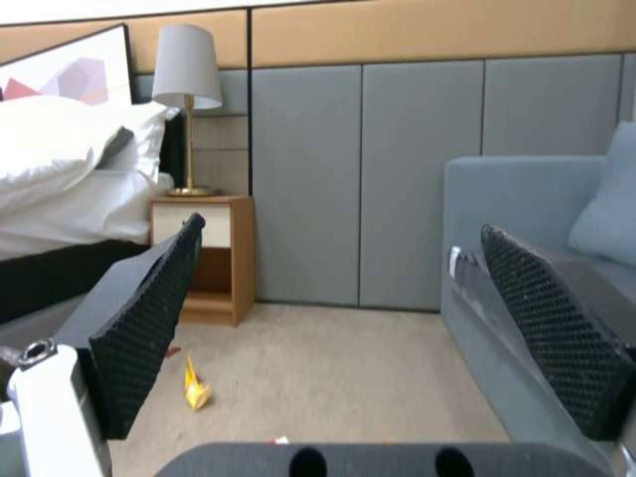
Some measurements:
[request] From the camera, how far is the surface at (x=610, y=197)?
Options: 1.1 m | 1.6 m
[reply] 1.1 m
[request] How far away does the surface at (x=401, y=230) sit from the point where this was shot?
Options: 1.6 m | 2.4 m | 3.5 m
[reply] 1.6 m
[request] Could you estimate how far the surface at (x=193, y=98) is from the camera?
Options: 0.8 m | 2.6 m | 1.5 m
[reply] 1.5 m
